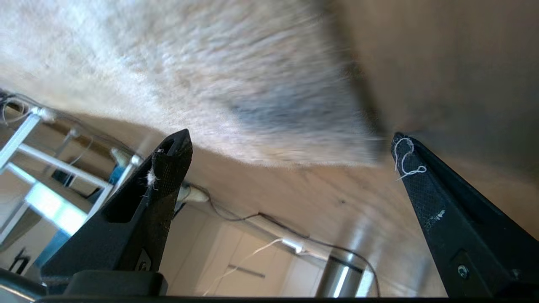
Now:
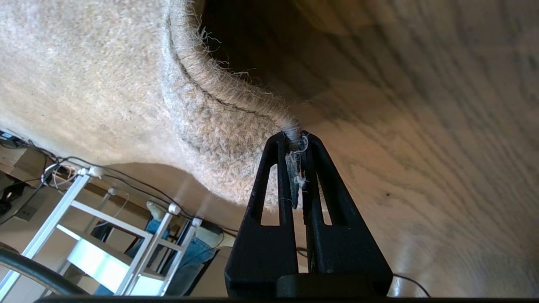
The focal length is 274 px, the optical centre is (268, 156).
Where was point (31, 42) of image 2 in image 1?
out of view
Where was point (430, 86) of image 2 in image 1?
[400, 123]
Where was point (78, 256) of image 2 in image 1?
[35, 198]
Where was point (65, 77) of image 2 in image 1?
out of view
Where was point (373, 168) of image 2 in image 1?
[327, 179]
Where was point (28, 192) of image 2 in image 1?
out of view
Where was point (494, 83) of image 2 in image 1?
[484, 139]
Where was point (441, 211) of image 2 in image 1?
[396, 225]
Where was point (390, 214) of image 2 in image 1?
[345, 215]
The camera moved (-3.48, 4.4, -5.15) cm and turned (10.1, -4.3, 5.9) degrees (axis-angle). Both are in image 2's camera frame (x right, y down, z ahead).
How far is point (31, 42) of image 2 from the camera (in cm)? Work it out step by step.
Same point in image 1: out of view, so can't triangulate
Depth by eye ≈ 28.9 cm
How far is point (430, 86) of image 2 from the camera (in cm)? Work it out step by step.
Same point in image 1: (400, 123)
Lens distortion: small
Without the rotation = (400, 123) rotated by (-10.1, 4.3, -5.9) degrees = (423, 156)
Parallax in y = 156 − 86 = 70 px
Pixels from centre = 156 − 156 = 0 px
Depth = (focal length × move down − pixels from centre × move ahead) ÷ parallax = (274 × 4.4 − 0 × (-5.15)) ÷ 70 = (1205.6 − 0) ÷ 70 = 1205.6 ÷ 70 = 17.2 cm
